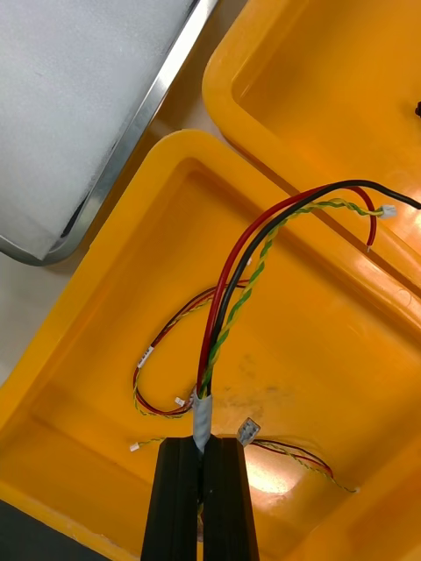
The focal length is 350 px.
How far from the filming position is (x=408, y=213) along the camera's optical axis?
0.836 feet

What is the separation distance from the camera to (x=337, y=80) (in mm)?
232

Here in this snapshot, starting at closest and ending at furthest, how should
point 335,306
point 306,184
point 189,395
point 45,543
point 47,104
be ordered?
point 306,184, point 47,104, point 335,306, point 189,395, point 45,543

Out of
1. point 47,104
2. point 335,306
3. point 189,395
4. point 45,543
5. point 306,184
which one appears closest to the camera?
point 306,184

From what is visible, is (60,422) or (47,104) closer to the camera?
(47,104)

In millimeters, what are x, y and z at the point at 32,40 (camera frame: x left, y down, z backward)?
(113, -159, -226)

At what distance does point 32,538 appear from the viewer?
1.172ft

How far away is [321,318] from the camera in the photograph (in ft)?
0.92

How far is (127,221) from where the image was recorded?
20.0 centimetres

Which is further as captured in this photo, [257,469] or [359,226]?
[257,469]

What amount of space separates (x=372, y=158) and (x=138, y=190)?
169 mm

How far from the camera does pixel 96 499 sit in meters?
0.29

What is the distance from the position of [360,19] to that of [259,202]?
0.480 feet

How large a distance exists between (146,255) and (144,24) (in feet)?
0.51

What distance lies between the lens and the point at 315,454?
31.8 cm

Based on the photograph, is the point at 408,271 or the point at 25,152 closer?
the point at 408,271

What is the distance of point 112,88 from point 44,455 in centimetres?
29.6

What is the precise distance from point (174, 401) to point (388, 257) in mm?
208

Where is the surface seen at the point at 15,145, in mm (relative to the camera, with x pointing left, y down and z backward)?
(134, -96, -244)

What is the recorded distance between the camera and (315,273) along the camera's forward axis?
27.0 cm

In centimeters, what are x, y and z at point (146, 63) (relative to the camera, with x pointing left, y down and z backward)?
(3.8, -14.4, -22.7)

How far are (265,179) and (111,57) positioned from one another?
137mm

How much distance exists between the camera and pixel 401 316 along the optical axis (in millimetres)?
214
